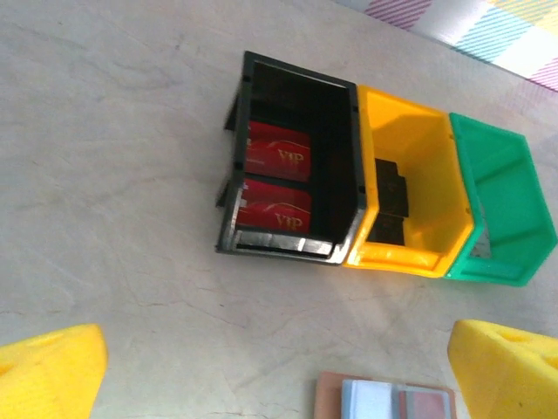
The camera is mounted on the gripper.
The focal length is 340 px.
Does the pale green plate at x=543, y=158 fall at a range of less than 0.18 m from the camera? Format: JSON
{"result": null}
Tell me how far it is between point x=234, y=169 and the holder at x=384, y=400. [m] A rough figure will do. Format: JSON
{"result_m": 0.24}
